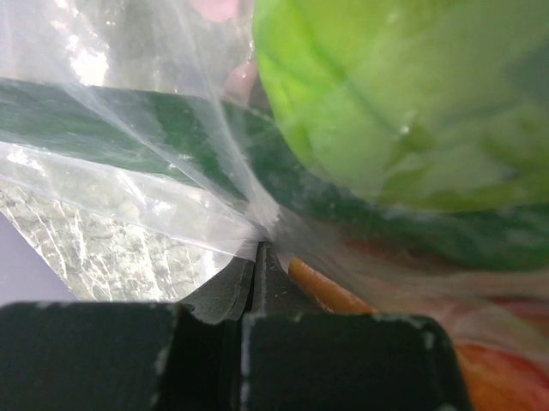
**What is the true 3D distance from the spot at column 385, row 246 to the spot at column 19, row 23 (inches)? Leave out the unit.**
6.5

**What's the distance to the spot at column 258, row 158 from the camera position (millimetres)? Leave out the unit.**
128

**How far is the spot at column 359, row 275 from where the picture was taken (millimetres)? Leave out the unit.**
144

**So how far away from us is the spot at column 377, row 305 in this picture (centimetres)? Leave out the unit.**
14.7

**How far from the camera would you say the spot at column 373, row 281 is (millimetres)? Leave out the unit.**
143

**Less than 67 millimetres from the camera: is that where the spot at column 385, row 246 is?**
nope

